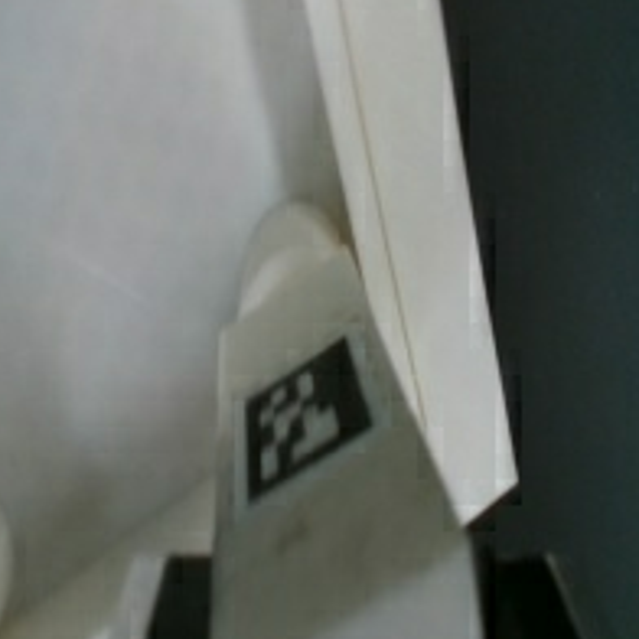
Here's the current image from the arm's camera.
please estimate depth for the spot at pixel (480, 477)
14.2 cm

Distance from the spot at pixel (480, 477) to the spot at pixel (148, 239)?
10.1 cm

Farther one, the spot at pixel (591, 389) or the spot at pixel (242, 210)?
the spot at pixel (591, 389)

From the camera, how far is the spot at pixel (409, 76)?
11.9 cm

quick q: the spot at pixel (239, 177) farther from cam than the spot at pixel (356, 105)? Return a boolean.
true

